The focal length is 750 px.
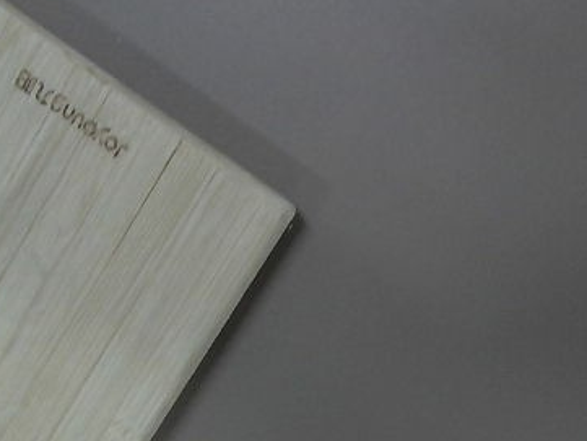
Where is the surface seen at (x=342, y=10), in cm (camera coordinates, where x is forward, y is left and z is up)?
(35.2, -2.3, 10.0)

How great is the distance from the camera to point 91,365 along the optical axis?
1.294 feet

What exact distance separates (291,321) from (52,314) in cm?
12.2

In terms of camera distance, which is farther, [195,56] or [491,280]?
[195,56]

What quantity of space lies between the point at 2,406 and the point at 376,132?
24.1 cm

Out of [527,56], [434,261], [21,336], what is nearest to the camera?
[527,56]

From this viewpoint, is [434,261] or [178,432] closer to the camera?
[434,261]

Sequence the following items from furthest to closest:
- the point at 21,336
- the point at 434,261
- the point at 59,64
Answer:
the point at 21,336 → the point at 59,64 → the point at 434,261

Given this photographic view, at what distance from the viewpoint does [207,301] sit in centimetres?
37.2

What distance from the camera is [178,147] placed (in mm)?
366

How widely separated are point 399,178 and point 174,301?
0.125 metres

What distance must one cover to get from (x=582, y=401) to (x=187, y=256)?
7.75 inches

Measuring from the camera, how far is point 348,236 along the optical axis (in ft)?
1.199

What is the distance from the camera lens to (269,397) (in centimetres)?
38.8

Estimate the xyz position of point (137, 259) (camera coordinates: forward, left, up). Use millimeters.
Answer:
(380, 76, -19)

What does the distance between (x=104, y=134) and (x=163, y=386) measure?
12.8 centimetres

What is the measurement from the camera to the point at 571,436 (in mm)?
348

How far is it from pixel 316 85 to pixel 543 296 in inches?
5.74

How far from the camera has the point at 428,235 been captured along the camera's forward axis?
13.96 inches

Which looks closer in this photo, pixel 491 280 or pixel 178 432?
pixel 491 280

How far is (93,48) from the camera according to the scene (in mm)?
390

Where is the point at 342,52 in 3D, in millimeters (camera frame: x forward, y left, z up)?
(354, -23, 80)

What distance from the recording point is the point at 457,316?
356 millimetres
